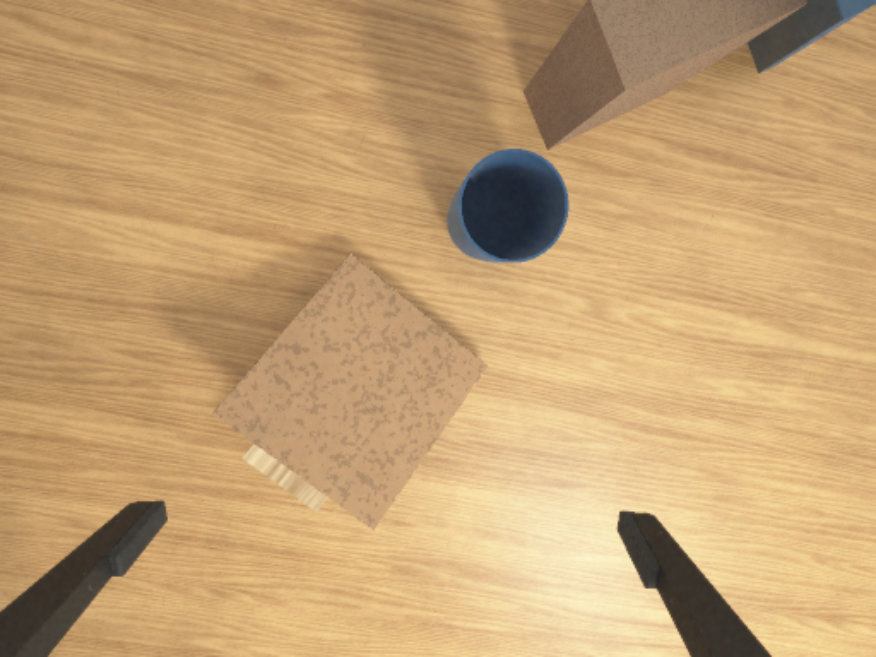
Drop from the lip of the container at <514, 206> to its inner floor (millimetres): 79
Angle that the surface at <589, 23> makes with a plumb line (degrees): 1
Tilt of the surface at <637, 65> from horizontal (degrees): 0
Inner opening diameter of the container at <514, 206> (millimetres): 53
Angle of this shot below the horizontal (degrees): 81
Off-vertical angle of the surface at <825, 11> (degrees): 28
